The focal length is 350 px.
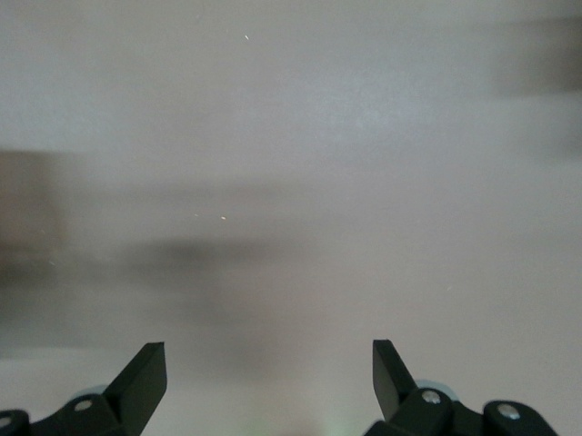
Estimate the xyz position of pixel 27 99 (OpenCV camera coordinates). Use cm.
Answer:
(-41.3, -18.7, 54.2)

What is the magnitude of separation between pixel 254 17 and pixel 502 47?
0.358 meters

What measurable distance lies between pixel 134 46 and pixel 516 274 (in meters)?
0.696

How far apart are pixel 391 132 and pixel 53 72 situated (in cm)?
52.3

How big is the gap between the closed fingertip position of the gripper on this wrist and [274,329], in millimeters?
467

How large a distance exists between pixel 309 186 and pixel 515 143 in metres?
0.316

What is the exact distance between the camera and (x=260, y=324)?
61.0cm

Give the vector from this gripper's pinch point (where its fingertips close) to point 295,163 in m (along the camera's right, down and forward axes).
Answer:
(0.014, -0.147, 0.383)

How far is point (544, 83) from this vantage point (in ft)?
1.656

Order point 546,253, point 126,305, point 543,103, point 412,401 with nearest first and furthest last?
point 412,401 < point 543,103 < point 546,253 < point 126,305

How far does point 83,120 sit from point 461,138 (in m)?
0.583

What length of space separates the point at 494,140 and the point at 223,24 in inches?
17.20

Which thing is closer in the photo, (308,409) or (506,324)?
(506,324)

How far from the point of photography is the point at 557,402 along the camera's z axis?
618mm

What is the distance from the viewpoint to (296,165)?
54.8 centimetres

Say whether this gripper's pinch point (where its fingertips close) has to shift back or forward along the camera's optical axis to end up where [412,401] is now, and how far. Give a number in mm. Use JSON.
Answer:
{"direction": "back", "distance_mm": 57}

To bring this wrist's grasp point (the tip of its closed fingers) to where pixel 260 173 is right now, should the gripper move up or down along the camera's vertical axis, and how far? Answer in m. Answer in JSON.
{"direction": "up", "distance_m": 0.133}

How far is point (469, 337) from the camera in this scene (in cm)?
59.8

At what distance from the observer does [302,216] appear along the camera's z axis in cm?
56.5

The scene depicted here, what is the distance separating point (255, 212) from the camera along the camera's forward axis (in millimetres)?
567

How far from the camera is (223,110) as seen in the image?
0.534 meters

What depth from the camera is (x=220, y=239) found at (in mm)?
579

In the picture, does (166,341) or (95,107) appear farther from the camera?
(166,341)

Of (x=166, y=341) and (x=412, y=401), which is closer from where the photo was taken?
(x=412, y=401)

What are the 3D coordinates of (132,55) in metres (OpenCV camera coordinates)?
(-0.241, -0.245, 0.522)

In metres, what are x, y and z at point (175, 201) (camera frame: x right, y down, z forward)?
(-0.191, -0.030, 0.569)

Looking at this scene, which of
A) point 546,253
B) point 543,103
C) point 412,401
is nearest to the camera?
point 412,401
